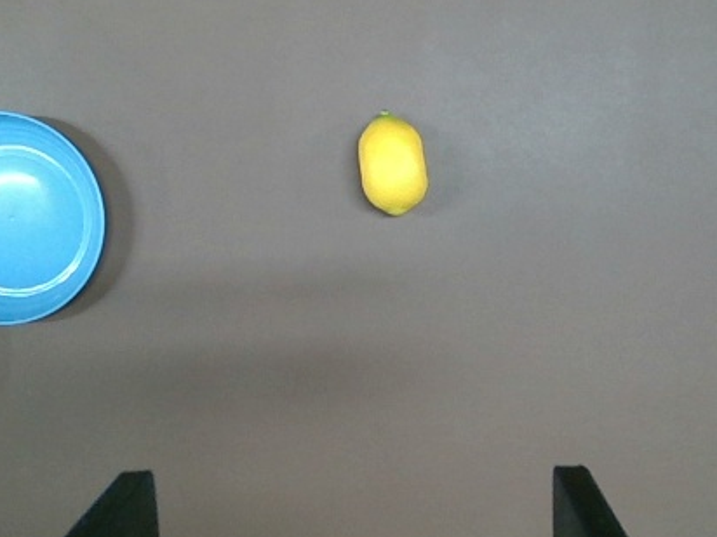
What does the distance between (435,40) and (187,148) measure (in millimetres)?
255

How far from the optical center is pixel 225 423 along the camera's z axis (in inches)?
26.56

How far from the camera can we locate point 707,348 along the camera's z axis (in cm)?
62.4

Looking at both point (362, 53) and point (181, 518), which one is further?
point (181, 518)

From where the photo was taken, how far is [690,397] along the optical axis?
63.2 centimetres

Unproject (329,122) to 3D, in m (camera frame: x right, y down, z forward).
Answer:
(-0.026, -0.137, 0.628)

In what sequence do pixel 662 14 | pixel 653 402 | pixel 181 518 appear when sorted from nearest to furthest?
1. pixel 662 14
2. pixel 653 402
3. pixel 181 518

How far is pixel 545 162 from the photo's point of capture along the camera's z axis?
615 millimetres

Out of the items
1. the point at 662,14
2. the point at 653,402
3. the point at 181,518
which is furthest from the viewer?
the point at 181,518

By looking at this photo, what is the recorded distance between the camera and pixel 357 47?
24.28 inches

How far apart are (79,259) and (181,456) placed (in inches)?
8.47

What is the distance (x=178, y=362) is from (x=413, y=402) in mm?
231

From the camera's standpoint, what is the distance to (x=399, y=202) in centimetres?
58.0

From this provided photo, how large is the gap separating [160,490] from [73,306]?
20.1 cm

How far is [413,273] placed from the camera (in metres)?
0.640

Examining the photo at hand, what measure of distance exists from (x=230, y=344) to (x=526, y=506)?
0.328 meters

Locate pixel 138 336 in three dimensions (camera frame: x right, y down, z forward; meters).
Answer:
(-0.212, 0.065, 0.671)

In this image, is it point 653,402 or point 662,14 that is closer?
point 662,14

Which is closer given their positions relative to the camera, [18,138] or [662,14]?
[662,14]

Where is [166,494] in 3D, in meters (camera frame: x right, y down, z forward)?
(-0.189, 0.223, 0.689)

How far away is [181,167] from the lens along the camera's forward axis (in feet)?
2.119

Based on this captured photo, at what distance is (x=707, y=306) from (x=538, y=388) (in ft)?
0.583

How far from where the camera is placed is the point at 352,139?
0.628m
